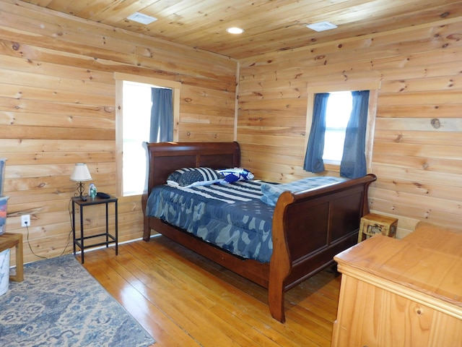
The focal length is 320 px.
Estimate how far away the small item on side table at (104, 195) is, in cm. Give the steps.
Edges: (96, 195), (110, 195)
Actual size ≈ 15.1 cm
Size in the image = 110 − 96 = 14 px
Depth = focal length × actual size ÷ size in the image = 320 × 15.1 ÷ 14 = 345.1 cm
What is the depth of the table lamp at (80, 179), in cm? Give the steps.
Edges: (84, 163), (80, 197)
Actual size ≈ 35.0 cm
Size in the image = √((84 − 80)² + (197 − 163)²) = 34 px
Depth = focal length × actual size ÷ size in the image = 320 × 35.0 ÷ 34 = 329.4 cm
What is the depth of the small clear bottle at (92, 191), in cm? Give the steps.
Edges: (92, 182), (92, 199)
Actual size ≈ 17.2 cm
Size in the image = 199 − 182 = 17 px
Depth = focal length × actual size ÷ size in the image = 320 × 17.2 ÷ 17 = 323.8 cm
